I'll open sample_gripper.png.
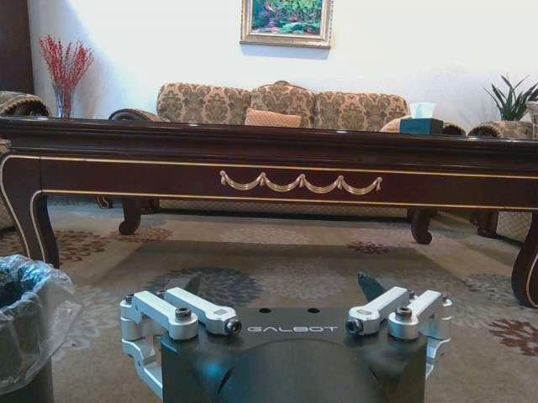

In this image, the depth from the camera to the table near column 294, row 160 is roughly ninety-one centimetres.
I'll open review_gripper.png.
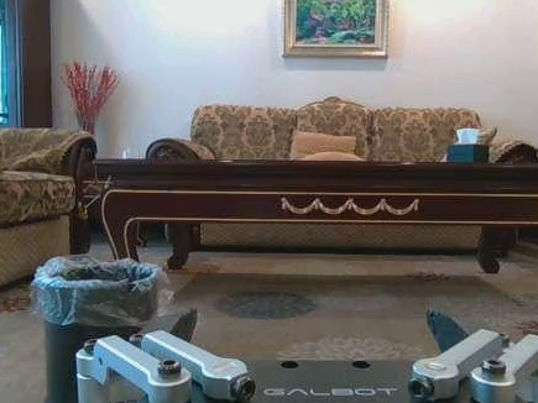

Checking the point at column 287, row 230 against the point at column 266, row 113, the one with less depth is the point at column 287, row 230.
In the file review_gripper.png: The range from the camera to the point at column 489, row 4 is three hundred fifty-eight centimetres.
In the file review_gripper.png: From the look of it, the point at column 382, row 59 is three hundred sixty-six centimetres from the camera.
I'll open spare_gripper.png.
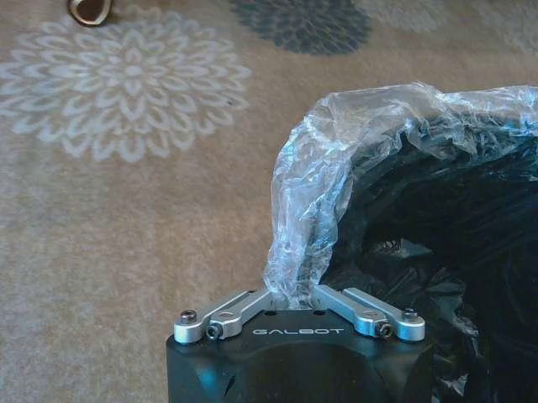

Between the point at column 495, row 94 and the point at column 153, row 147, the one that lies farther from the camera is the point at column 153, row 147.
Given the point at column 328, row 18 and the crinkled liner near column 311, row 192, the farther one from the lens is the point at column 328, row 18.
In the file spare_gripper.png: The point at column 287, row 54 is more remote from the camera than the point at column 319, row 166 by fifty-nine centimetres.
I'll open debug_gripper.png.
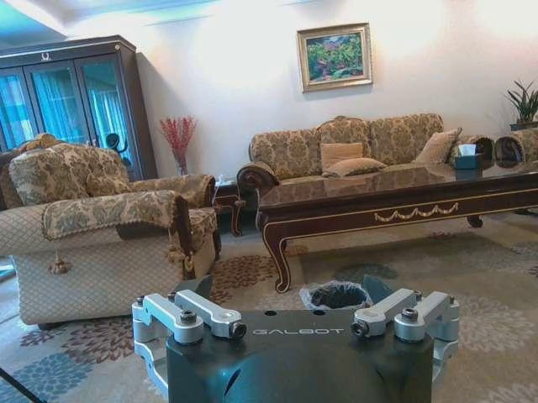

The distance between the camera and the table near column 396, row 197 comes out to one hundred seventy-seven centimetres.
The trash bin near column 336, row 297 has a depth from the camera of one hundred twenty-eight centimetres.
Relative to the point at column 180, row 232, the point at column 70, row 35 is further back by one hundred ninety-three centimetres.
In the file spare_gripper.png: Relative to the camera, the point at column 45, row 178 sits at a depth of forty-nine centimetres.
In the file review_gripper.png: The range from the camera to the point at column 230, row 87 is three hundred seventy-four centimetres.
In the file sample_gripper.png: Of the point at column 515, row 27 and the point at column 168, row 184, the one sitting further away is the point at column 515, row 27.
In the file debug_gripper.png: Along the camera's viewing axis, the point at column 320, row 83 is three hundred seventy-one centimetres out.
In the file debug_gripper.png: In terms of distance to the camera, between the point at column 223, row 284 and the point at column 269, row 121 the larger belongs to the point at column 269, row 121.
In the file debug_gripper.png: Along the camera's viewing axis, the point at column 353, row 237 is two hundred sixty-one centimetres out.
